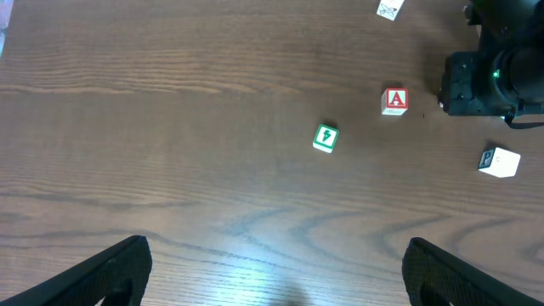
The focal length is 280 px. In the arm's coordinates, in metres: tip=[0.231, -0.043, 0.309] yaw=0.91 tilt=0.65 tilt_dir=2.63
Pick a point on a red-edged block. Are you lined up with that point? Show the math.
Red-edged block: pixel (395, 103)
Going straight down, the gripper lands at: (296, 216)
Gap right in the image ≈ 0.142 m
Gap up in the image ≈ 0.157 m
Image right, in the arm's axes = (cos(yaw), sin(yaw)) = (cos(0.91), sin(0.91)) = (0.614, 0.790)
Image up, in the arm's axes = (-sin(yaw), cos(yaw)) = (-0.790, 0.614)
Move = gap right * image right + gap up * image up = 0.142 * (0.614, 0.790) + 0.157 * (-0.790, 0.614) = (-0.037, 0.209) m
Goal = tip + move = (0.231, -0.043) + (-0.037, 0.209) = (0.194, 0.166) m
Distance to move = sqrt((-0.037)^2 + 0.209^2) = 0.212 m
Lined up (within 0.02 m)? 0.212 >= 0.02, so no
